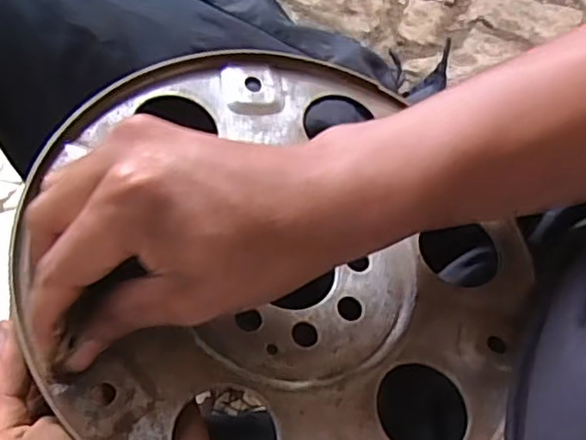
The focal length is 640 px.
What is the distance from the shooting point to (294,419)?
288 millimetres

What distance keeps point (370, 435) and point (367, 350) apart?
1.75 inches

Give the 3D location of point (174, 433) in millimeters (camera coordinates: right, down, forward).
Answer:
(-53, 95, 273)

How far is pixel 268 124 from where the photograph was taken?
37.5cm

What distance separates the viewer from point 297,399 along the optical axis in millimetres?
294

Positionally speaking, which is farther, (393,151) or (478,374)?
(478,374)

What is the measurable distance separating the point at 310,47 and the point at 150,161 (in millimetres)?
211

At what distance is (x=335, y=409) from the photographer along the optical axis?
0.296 metres

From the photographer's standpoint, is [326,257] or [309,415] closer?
[326,257]

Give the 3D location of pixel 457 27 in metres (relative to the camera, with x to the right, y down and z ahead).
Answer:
(0.271, -0.313, 1.112)

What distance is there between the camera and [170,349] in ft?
0.963

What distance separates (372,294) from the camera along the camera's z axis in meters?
0.339

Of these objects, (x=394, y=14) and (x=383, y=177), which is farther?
(x=394, y=14)

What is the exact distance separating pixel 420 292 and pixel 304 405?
9.6 centimetres

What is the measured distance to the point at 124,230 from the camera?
23.2 centimetres

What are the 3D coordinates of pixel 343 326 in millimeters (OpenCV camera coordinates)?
(26, 55, 325)

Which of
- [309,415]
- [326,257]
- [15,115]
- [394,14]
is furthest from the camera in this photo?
[394,14]

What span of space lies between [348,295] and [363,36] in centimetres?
84.0

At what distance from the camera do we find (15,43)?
369 millimetres

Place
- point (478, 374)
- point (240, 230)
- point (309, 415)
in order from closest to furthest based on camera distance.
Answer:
point (240, 230)
point (309, 415)
point (478, 374)

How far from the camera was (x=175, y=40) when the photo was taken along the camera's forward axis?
15.03 inches

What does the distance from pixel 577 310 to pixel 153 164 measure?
210mm
